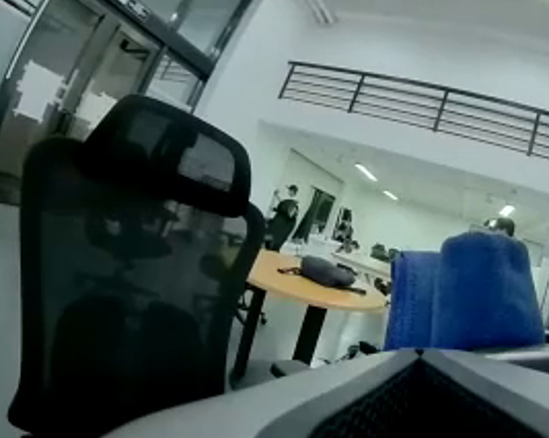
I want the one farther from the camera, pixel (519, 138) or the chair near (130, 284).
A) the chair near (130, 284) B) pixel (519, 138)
B
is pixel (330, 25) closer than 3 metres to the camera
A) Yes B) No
B
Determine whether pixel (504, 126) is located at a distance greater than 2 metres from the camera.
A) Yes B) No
A
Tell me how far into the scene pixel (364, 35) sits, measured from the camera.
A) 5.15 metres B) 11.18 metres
A
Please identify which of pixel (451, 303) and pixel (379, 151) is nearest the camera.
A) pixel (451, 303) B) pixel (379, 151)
A
